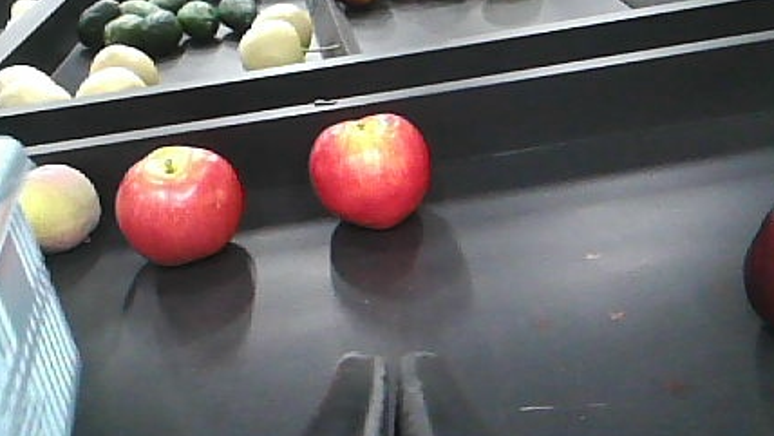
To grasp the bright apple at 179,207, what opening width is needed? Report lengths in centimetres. 9.8 centimetres wide.
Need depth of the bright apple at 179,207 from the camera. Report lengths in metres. Its depth is about 0.691 metres.
